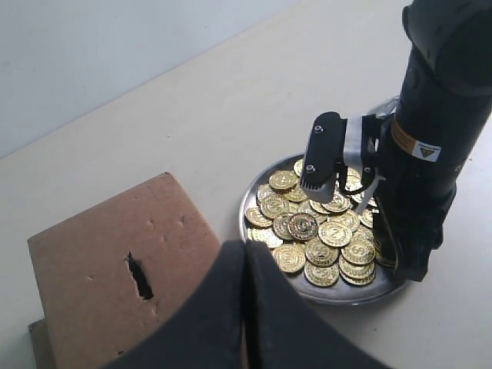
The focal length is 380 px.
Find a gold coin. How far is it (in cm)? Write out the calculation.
Pixel: (335, 234)
Endpoints: (319, 234), (351, 234)
Span in the image = 351 - 319 = 32 px
Real span ≈ 3.4 cm
Depth = focal length * real span / span in the image = 380 * 3.4 / 32 = 40.4 cm
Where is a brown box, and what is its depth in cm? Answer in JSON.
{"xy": [98, 315], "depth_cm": 26.6}
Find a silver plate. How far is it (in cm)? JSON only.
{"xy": [342, 294], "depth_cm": 36.5}
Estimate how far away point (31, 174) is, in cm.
54.3
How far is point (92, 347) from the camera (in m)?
0.250
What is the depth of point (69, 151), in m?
0.570
